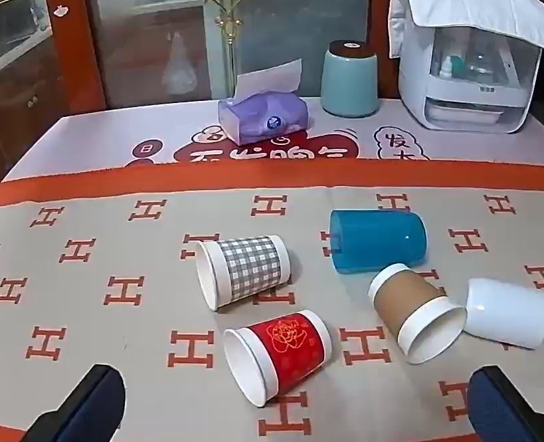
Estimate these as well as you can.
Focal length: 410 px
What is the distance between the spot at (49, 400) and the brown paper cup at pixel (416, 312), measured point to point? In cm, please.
36.6 cm.

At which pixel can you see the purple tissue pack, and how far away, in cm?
(264, 116), 68.0 cm

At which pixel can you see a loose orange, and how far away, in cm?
Can't see any loose orange.

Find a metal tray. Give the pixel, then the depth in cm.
Not visible.

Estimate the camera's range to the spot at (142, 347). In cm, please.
38.9 cm.

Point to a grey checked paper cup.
(244, 269)

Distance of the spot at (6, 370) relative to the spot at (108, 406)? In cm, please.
37.7 cm.

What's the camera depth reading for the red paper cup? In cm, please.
31.6 cm.

